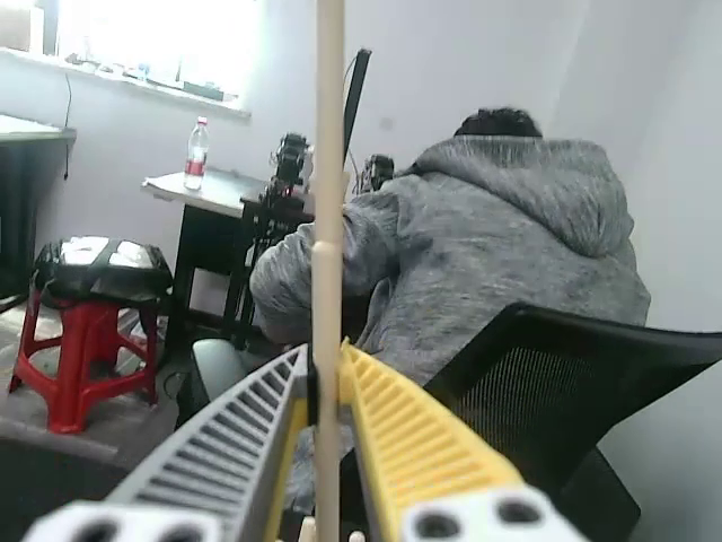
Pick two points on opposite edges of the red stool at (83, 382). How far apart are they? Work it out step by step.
Actual size ≈ 36.5 cm
Endpoints: (78, 431), (93, 300)
Size in the image = sqrt((93 - 78)^2 + (431 - 300)^2) = 132 px
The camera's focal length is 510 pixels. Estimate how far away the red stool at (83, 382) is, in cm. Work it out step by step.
Distance from the camera = focal length * actual size / size in the image = 510 * 36.5 / 132 = 141.0 cm
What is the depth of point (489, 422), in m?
0.524
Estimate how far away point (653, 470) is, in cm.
123.6
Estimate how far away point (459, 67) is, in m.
1.914
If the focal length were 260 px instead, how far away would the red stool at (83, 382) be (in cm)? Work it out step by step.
Distance from the camera = focal length * actual size / size in the image = 260 * 36.5 / 132 = 71.9 cm
